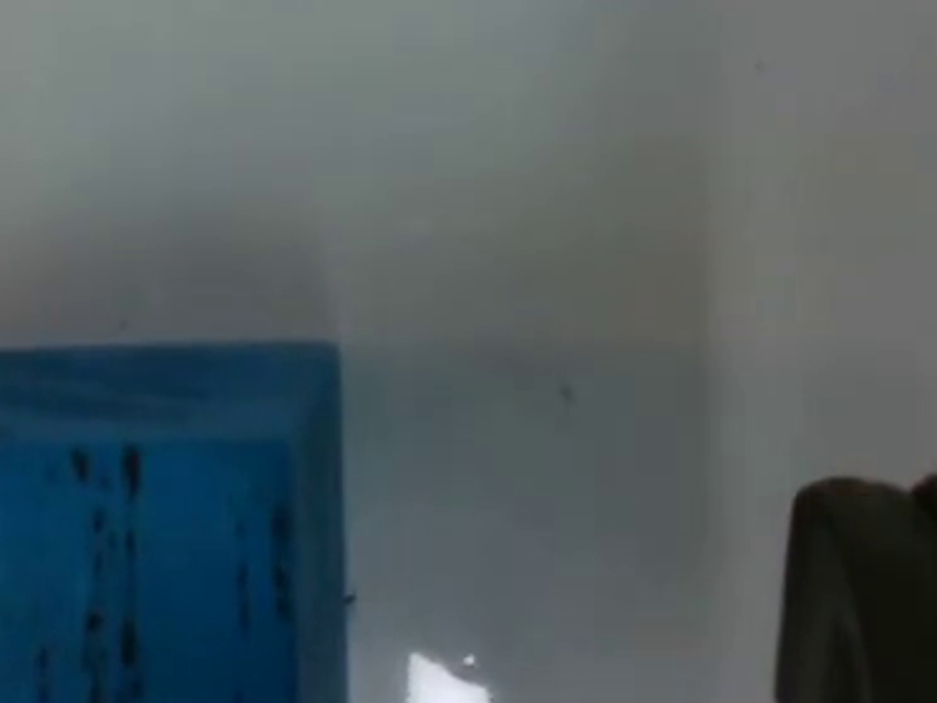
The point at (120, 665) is 52 mm above the table.
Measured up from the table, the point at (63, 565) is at 52 mm.
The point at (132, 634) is 52 mm above the table.
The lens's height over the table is 161 mm.
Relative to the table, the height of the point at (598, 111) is 0 mm.
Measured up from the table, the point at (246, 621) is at 51 mm.
